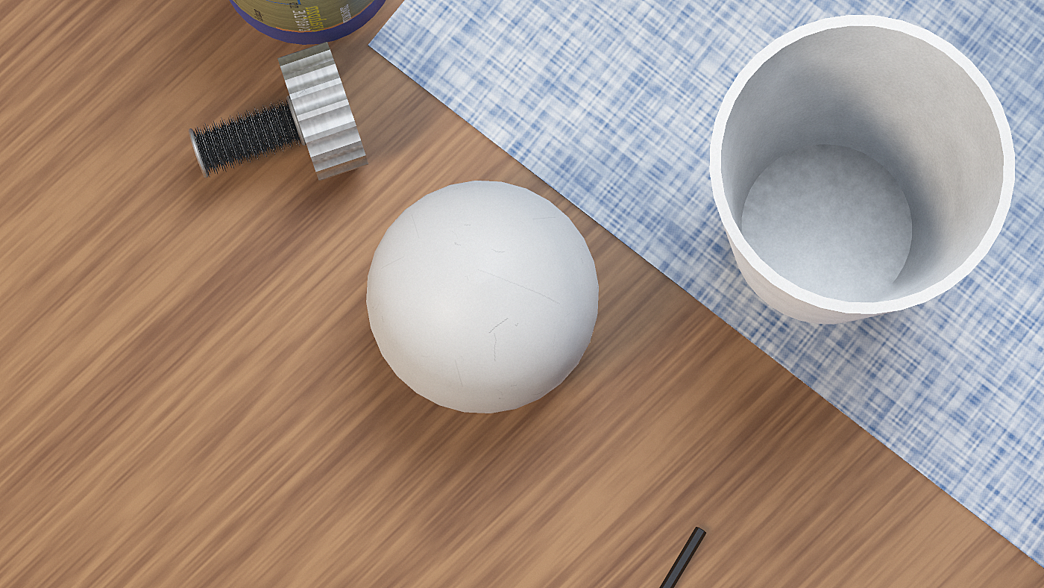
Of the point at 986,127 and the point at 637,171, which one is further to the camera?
the point at 637,171

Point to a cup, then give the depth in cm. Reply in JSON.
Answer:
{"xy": [860, 169], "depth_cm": 85.3}

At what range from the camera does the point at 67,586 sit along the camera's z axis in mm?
839

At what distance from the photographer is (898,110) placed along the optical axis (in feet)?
2.668

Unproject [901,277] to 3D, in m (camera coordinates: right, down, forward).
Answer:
(0.112, -0.005, 0.838)

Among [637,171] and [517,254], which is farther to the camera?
[637,171]

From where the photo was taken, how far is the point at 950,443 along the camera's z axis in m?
0.844

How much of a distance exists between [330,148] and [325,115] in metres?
0.010

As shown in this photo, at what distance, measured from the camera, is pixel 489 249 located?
2.584 ft

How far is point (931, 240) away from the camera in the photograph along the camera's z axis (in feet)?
2.702

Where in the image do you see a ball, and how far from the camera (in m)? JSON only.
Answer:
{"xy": [482, 296], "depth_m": 0.785}

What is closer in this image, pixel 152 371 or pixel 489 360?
pixel 489 360

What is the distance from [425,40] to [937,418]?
0.191 meters

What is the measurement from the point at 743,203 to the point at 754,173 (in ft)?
0.034

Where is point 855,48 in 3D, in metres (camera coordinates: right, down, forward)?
(0.091, -0.067, 0.781)

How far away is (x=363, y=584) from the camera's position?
838mm

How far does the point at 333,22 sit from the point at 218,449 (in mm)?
131

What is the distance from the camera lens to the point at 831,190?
852 mm

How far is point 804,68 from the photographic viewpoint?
789 millimetres
